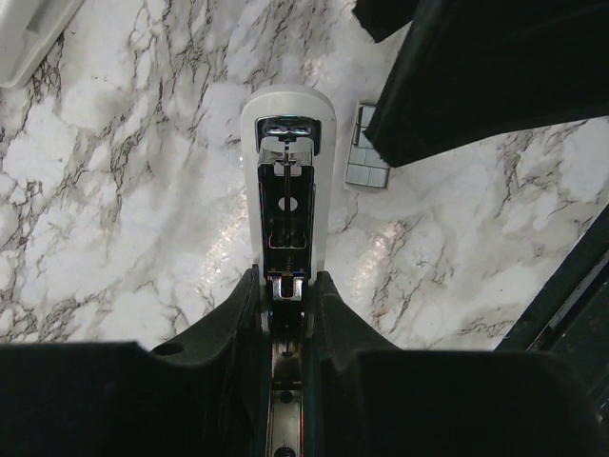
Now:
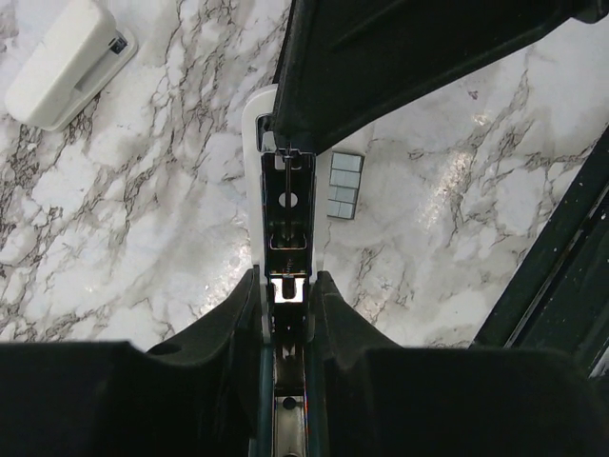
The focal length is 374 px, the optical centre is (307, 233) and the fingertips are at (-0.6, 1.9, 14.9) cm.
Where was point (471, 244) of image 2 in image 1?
[525, 213]
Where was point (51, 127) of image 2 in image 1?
[10, 82]
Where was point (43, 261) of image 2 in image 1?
[30, 243]
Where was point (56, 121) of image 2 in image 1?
[14, 74]
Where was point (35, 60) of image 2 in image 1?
out of view
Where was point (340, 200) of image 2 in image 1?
[370, 165]
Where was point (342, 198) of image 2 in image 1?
[372, 162]
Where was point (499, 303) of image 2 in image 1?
[551, 278]
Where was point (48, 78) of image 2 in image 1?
out of view
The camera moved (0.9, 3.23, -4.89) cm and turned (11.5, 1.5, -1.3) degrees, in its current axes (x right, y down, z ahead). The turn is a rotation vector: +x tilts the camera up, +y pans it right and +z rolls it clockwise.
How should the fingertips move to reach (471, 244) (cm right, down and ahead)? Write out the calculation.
Match in image 1: (525, 213)
Lens distortion: small
With the camera's turn undone = (525, 213) rotated by (-11.5, -1.5, 1.3) degrees = (514, 293)
Disparity in y = 293 - 244 = 49 px
Pixels from centre = 293 - 233 = 60 px
Depth = (focal length * move down - pixels from centre * move ahead) / disparity = (374 * 3.23 - 60 * (-4.89)) / 49 = (1208.02 - (-293.4)) / 49 = 1501.42 / 49 = 30.6 cm
Right of the camera = (x - centre x) * depth / focal length = (471 - 307) * 30.6 / 374 = 13.4 cm
Down from the camera = (y - centre y) * depth / focal length = (244 - 233) * 30.6 / 374 = 0.9 cm
Offset = (right, down, depth) - fingertips = (13.4, 0.9, 30.6) - (-0.6, 1.9, 14.9) = (14.0, -1.0, 15.7) cm
Between the fingers? no
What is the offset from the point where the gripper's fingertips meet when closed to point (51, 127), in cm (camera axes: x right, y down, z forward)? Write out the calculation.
Match in image 1: (10, 82)
Lens distortion: small
With the camera's turn undone = (10, 82) rotated by (-11.5, -1.5, 1.3) degrees = (15, 155)
Disparity in x = 15 - 51 = -36 px
Pixels from centre = 15 - 307 = -292 px
Depth = (focal length * move right - pixels from centre * move ahead) / disparity = (374 * 0.9 - (-292) * (-4.89)) / (-36) = (336.6 - 1427.88) / (-36) = -1091.28 / (-36) = 30.3 cm
Right of the camera ≈ -21.0 cm
Down from the camera ≈ -8.7 cm
Offset = (right, down, depth) - fingertips = (-21.0, -8.7, 30.3) - (-0.6, 1.9, 14.9) = (-20.4, -10.6, 15.4) cm
Between the fingers? no
